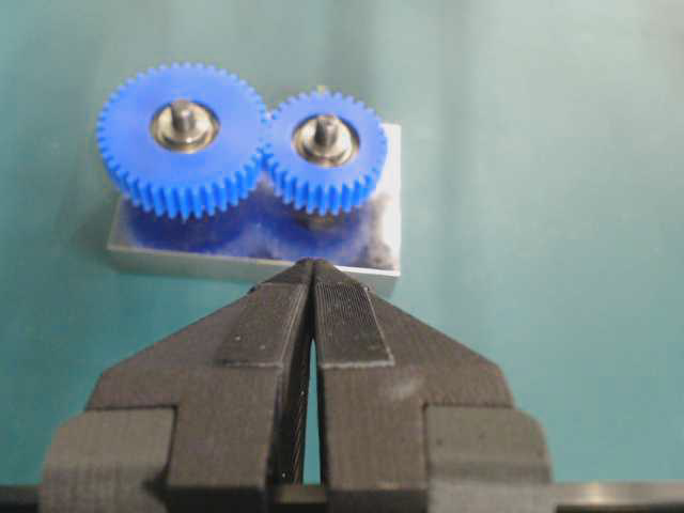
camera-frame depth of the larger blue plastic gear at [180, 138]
31.9 cm
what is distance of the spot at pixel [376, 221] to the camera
35.9 cm
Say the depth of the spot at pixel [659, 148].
42.9 cm
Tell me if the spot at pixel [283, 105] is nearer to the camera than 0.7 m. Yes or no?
Yes
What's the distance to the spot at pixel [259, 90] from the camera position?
42.7 cm
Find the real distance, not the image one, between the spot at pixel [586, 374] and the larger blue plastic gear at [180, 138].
23.3 cm
